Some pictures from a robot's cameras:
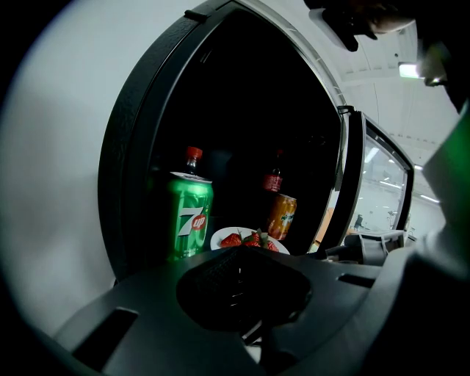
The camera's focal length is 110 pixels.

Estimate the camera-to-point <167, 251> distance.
about 10.8 cm
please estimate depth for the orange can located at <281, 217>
about 24.5 cm
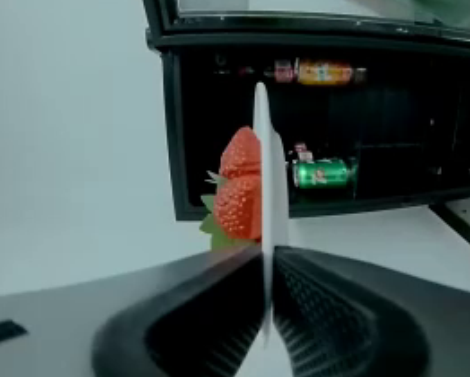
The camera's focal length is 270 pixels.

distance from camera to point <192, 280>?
about 8.3 cm
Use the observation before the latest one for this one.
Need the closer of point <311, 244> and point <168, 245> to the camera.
point <168, 245>
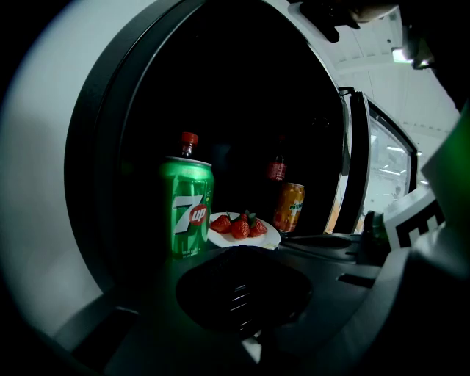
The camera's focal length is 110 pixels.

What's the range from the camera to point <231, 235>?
about 17.3 cm
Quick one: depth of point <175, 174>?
about 7.9 cm
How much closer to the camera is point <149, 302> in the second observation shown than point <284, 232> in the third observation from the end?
18.1 cm
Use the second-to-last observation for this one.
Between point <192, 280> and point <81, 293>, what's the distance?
about 3.1 cm
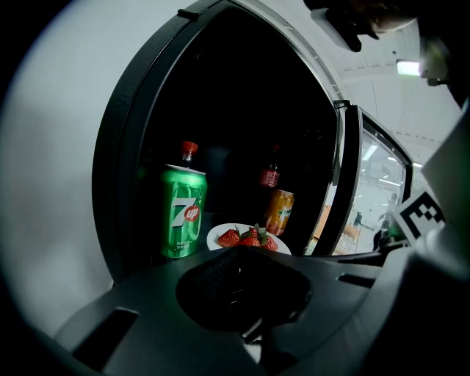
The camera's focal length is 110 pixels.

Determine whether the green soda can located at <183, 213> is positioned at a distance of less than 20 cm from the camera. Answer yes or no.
yes
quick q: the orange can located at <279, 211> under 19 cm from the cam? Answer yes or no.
no
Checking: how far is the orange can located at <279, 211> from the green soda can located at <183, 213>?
about 20.7 cm
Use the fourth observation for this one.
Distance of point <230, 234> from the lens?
about 18.3 cm
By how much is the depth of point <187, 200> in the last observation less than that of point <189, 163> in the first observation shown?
6.3 cm
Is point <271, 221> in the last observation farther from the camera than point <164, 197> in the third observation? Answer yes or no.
yes
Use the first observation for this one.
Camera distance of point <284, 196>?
about 24.9 cm
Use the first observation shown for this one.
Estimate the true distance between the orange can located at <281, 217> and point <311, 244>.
about 12.2 cm
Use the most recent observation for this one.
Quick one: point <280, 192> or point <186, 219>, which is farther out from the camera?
point <280, 192>
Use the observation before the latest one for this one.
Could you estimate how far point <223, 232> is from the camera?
about 18.0 cm
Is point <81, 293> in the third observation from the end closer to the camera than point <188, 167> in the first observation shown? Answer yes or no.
yes
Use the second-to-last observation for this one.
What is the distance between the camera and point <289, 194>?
about 22.2 cm
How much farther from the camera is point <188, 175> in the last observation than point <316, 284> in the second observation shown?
2.0 cm
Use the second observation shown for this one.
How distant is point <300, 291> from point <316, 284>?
about 1.2 cm
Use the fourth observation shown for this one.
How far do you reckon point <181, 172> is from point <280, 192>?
about 21.3 cm
